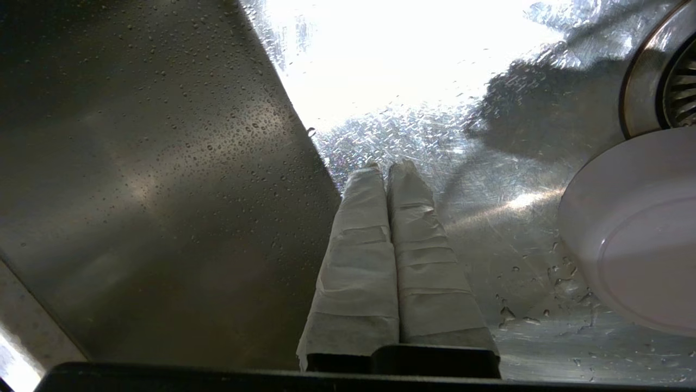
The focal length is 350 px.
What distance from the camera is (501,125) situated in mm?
241

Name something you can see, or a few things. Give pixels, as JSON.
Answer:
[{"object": "pink bowl", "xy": [636, 234]}]

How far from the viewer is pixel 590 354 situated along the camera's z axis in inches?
11.17
